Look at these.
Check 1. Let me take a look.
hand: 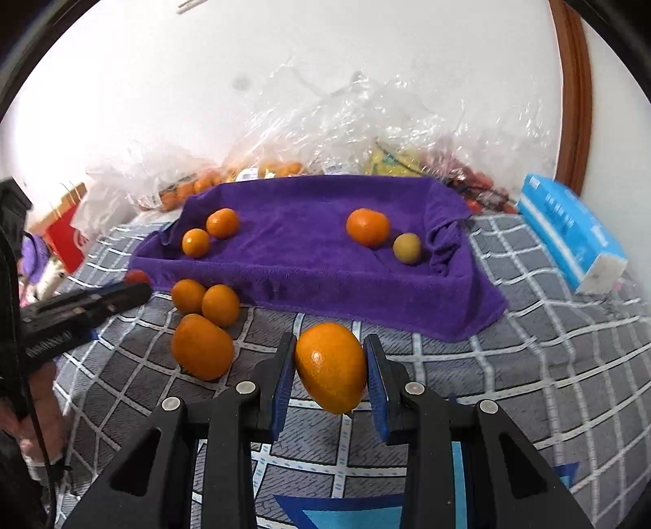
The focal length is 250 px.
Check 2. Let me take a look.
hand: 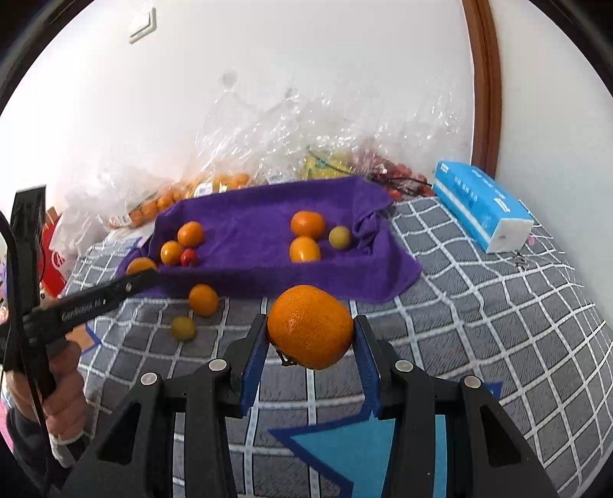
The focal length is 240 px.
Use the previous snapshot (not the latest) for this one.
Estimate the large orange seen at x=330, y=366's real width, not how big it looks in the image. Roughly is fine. Looks like 29 millimetres.
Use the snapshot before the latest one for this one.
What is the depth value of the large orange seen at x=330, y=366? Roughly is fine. I'd estimate 96 millimetres.
